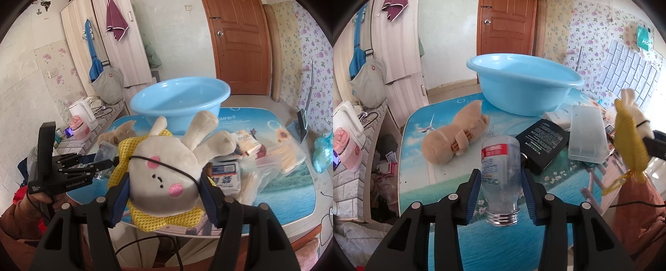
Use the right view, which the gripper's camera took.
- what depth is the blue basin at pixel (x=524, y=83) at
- 16.9 cm, roughly.
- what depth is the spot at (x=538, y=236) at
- 10.6 cm, roughly.
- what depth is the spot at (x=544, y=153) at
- 15.8 cm, roughly.
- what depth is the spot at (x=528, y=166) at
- 15.7 cm, roughly.
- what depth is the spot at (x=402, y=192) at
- 12.8 cm, roughly.
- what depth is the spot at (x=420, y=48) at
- 74.5 cm, roughly.
